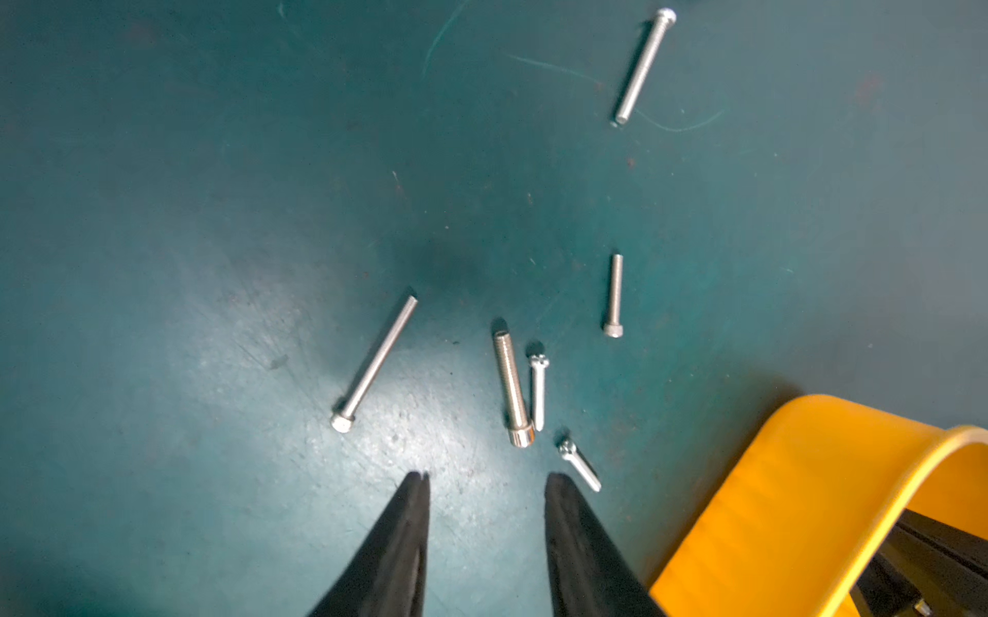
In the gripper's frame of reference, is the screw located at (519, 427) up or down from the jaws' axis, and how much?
down: 2.8 centimetres
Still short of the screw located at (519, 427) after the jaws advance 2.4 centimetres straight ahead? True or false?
true
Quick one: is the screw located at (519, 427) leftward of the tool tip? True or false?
false
